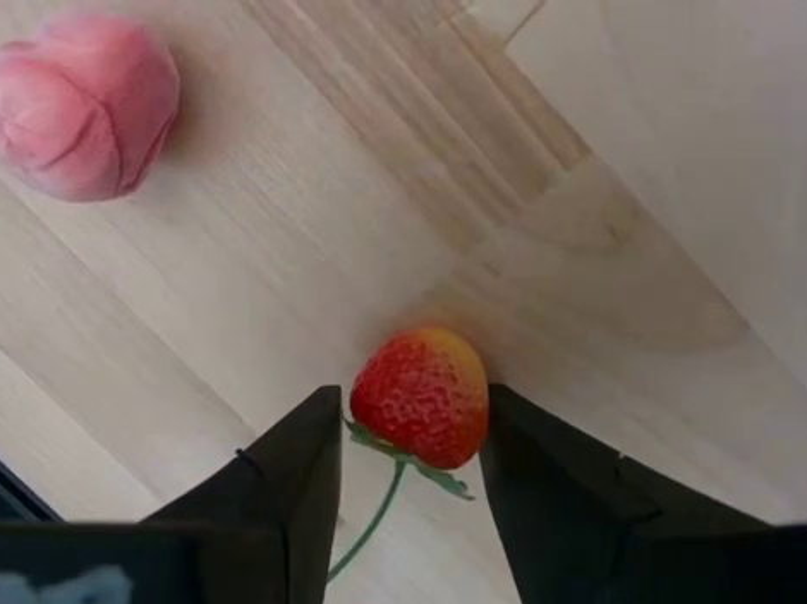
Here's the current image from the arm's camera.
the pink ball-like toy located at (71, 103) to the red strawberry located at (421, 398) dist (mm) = 72
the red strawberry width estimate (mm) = 23
